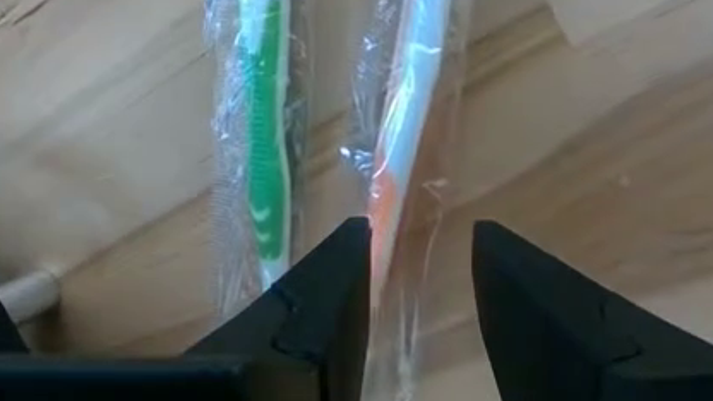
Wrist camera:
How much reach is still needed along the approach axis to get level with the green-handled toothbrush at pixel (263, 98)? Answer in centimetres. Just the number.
3.0
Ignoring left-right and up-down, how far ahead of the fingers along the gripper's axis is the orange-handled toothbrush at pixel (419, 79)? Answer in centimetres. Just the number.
2.7
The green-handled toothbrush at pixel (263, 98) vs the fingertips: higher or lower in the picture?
higher
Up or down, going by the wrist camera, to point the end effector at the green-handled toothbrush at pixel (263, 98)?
up
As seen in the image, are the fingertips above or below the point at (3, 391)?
above
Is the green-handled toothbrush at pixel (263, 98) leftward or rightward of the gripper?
left
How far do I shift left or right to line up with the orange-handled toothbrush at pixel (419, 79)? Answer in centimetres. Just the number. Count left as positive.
-0.2
